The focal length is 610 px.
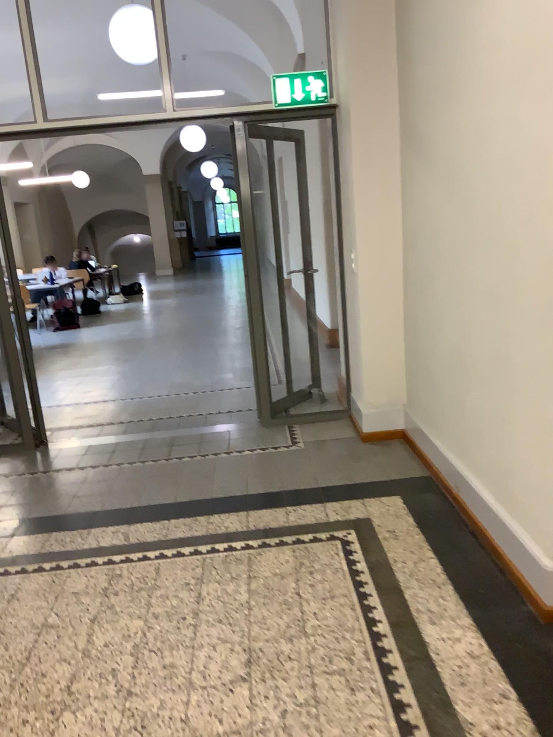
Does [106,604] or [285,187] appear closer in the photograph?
[106,604]

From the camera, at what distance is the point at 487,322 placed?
2.53 meters

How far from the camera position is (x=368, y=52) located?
141 inches

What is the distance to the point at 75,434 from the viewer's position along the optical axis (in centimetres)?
452

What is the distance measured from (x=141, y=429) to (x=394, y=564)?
251 centimetres

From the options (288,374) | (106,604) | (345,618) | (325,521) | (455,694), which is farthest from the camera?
(288,374)

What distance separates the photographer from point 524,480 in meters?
2.30

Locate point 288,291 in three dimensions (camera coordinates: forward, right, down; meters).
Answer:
(4.36, 0.09, -0.50)

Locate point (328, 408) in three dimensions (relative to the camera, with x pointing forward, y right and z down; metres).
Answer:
(4.60, 0.40, 0.36)

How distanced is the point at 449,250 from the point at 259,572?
1711 mm

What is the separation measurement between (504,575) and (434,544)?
0.34 metres

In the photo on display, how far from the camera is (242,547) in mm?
2822

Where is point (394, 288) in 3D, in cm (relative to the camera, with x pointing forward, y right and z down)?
(386, 75, -46)

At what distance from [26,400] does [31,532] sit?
4.99 ft

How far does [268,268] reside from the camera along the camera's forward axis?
14.1 feet

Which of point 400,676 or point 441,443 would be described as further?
point 441,443

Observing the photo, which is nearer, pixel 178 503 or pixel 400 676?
pixel 400 676

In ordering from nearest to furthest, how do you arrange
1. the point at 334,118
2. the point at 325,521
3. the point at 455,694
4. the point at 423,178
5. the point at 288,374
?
the point at 455,694 < the point at 325,521 < the point at 423,178 < the point at 334,118 < the point at 288,374

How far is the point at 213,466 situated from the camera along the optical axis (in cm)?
380

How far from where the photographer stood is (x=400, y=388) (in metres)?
3.99

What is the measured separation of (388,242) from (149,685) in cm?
276

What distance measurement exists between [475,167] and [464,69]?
0.42 metres

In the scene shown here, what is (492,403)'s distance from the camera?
254 cm
